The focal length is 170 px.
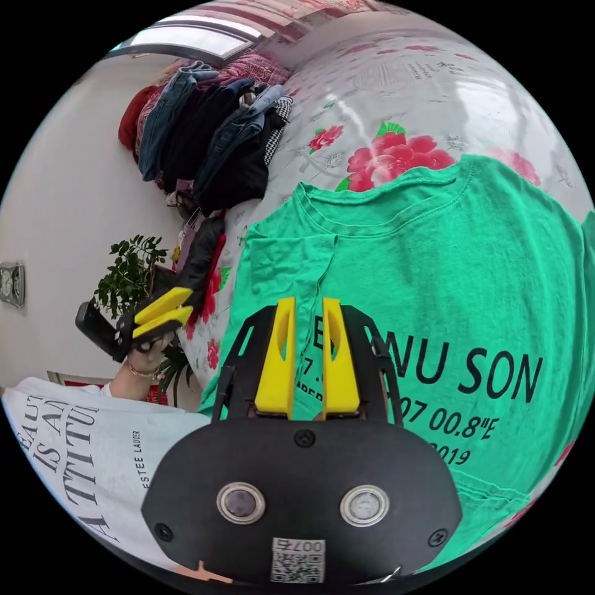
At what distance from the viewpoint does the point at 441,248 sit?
4.53 inches

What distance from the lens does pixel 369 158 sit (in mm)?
180

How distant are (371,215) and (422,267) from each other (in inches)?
3.33

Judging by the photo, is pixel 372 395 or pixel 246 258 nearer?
pixel 372 395

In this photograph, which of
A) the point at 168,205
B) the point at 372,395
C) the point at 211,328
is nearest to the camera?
the point at 372,395

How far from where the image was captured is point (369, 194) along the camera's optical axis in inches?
6.87

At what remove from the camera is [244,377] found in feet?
0.23

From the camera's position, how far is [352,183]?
0.20 metres

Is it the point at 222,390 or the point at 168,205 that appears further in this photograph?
the point at 168,205

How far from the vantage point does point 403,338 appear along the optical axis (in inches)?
5.31

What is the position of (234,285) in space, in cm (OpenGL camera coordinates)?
(-13.4, 3.7, -36.4)

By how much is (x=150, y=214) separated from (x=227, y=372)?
1329 mm

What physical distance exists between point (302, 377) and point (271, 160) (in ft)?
1.61

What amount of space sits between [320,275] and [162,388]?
4.005 feet

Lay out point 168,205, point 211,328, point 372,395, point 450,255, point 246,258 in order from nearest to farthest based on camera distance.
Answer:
point 372,395 < point 450,255 < point 246,258 < point 211,328 < point 168,205

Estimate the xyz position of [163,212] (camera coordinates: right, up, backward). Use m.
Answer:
(-0.885, 0.602, -0.875)

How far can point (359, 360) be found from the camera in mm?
74

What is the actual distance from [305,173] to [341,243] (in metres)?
0.18

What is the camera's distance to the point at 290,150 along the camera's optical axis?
0.31 meters

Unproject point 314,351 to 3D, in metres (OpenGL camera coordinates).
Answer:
(0.022, -0.058, -0.200)

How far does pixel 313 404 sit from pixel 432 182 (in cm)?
27.5

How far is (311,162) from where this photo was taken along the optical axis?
25.7 cm

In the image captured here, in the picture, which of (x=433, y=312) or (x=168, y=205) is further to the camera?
(x=168, y=205)
